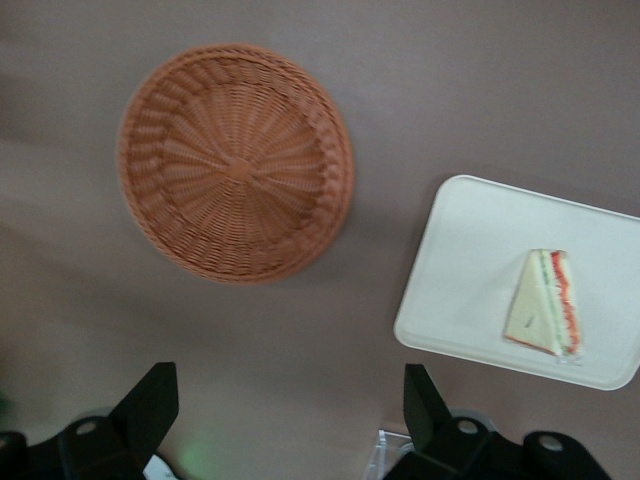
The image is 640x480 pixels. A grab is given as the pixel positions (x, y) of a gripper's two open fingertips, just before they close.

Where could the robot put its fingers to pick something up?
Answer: [[532, 350], [588, 327]]

